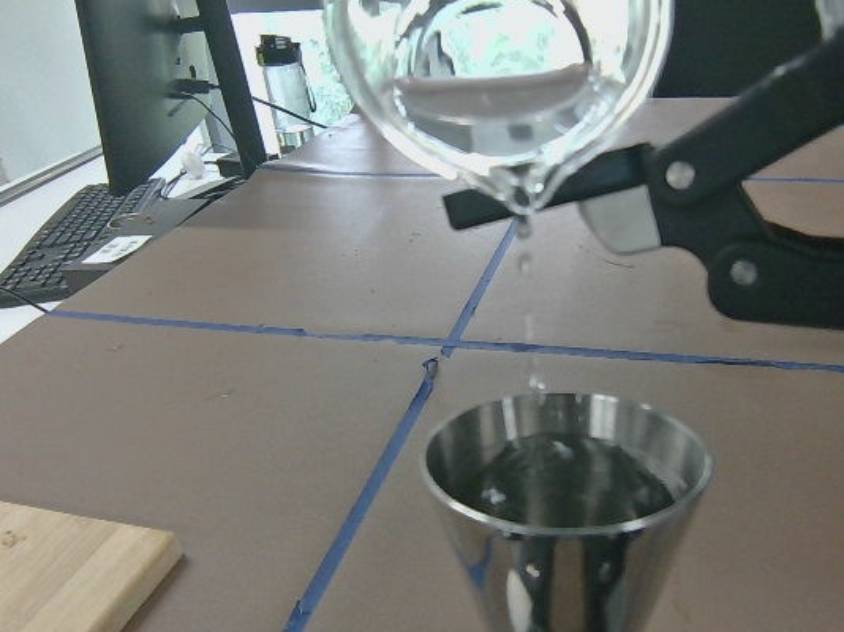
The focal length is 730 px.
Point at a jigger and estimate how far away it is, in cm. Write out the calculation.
Position in the image: (566, 588)
Edges: (451, 541), (678, 541)
Size in the image = 678 - 451 = 227 px
Physical size: about 5.3 cm
Depth = focal length * physical size / size in the image = 730 * 5.3 / 227 = 17.0 cm
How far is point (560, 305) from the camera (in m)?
0.64
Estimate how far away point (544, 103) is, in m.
0.13
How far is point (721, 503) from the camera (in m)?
0.42
